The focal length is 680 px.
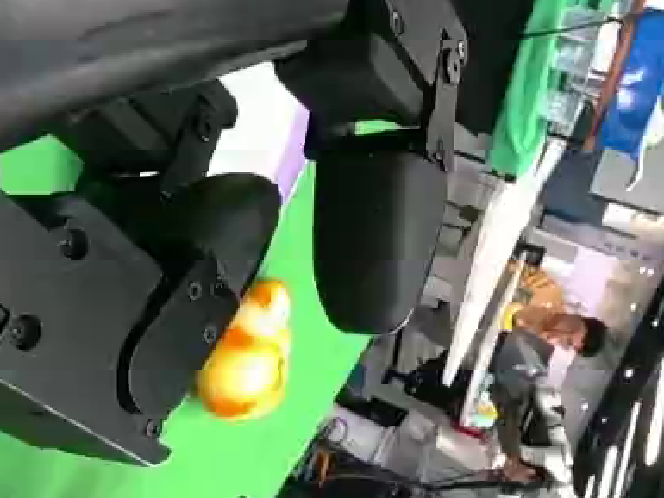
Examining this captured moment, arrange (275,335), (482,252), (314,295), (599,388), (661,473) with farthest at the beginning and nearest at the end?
1. (599,388)
2. (661,473)
3. (482,252)
4. (314,295)
5. (275,335)

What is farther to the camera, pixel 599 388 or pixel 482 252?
pixel 599 388

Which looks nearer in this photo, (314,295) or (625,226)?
(314,295)

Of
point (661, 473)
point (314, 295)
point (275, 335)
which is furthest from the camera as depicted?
point (661, 473)

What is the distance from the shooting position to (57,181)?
0.295 metres

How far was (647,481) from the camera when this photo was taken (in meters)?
5.497

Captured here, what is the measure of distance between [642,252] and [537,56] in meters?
5.421

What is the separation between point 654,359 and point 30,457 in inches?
246.19

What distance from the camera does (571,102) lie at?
42.70 inches

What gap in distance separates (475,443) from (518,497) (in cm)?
28.4

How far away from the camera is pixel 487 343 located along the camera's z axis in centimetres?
274.5

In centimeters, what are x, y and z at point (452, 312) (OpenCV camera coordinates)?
(26.5, 13.9, 149.3)

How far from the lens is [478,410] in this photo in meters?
2.967

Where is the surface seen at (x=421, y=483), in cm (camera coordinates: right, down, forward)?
(36.9, 96.4, 283.2)

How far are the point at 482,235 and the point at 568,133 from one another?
24.8 centimetres

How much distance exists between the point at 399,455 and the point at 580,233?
12.603 feet

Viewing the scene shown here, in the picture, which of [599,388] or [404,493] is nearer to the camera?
[404,493]

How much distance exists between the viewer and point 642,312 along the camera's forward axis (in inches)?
234.25

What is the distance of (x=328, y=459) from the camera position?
2896 mm

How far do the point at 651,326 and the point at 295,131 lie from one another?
6.261 m

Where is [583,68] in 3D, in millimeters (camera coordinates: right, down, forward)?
(385, -278, 1008)

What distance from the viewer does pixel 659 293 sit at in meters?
5.942

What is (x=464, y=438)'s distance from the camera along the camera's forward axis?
9.527ft
